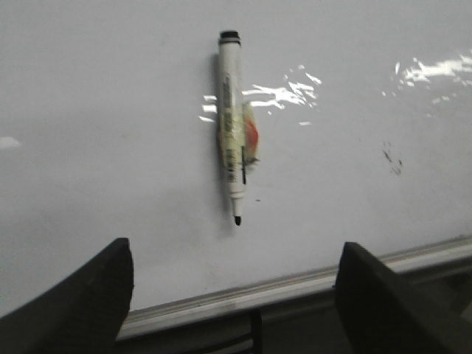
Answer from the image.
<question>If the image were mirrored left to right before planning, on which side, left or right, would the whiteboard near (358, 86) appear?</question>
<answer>left</answer>
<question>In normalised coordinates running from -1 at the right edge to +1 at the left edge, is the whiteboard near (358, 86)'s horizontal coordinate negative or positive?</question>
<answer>negative</answer>
